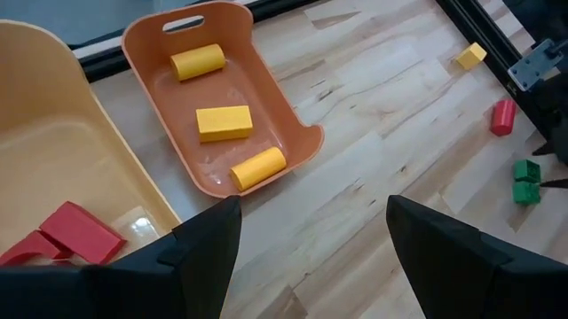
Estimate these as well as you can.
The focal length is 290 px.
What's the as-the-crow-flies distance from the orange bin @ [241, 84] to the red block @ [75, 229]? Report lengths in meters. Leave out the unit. 0.24
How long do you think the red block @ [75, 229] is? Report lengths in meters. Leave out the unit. 0.06
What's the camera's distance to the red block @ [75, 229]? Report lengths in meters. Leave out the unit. 0.25
